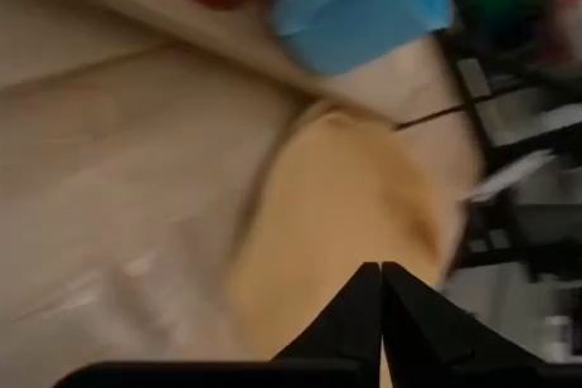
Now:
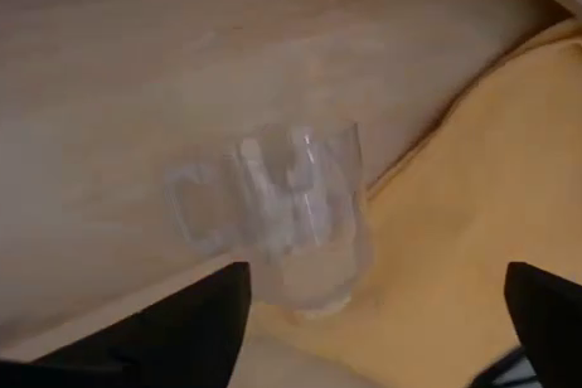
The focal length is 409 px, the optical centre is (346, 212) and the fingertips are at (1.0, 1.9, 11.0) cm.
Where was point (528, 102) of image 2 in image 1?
[315, 169]
